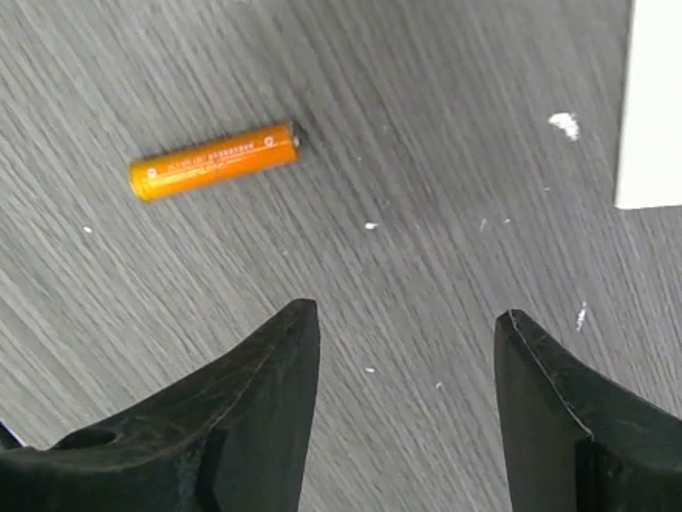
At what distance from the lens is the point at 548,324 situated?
0.693 feet

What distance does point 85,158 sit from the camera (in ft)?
0.602

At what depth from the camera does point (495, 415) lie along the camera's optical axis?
0.227 metres

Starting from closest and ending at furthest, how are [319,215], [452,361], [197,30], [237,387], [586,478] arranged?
[586,478] → [237,387] → [197,30] → [319,215] → [452,361]

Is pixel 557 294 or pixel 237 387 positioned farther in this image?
pixel 557 294

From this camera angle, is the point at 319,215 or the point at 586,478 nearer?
the point at 586,478

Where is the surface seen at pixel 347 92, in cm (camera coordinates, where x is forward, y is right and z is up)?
(17.8, 0.2, 4.4)

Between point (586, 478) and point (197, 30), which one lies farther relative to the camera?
point (197, 30)

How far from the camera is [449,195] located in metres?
0.192

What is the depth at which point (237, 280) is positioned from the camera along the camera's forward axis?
200 mm

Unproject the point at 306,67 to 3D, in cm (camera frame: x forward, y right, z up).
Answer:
(17.5, -0.8, 4.9)

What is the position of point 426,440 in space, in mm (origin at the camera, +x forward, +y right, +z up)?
(228, 29, -63)

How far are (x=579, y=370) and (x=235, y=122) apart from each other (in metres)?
0.117

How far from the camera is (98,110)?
17.8 cm

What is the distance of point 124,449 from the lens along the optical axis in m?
0.069

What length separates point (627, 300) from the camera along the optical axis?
8.22 inches

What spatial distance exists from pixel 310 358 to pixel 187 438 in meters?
0.062

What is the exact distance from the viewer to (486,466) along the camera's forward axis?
0.768ft

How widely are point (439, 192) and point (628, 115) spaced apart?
2.30 inches

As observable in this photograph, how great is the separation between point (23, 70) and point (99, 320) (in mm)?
72

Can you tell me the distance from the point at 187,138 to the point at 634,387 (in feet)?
0.549

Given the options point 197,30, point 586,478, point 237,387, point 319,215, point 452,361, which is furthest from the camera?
point 452,361

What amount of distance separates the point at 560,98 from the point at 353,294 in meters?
0.083
